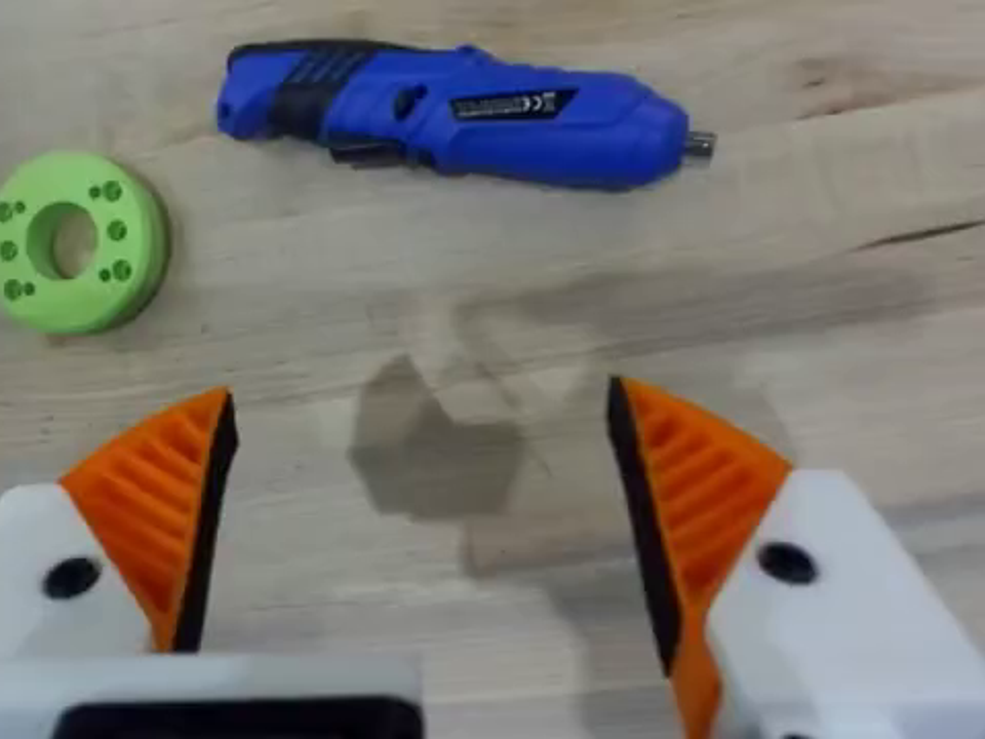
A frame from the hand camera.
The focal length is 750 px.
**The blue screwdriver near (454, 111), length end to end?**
Probably 21.7 cm.

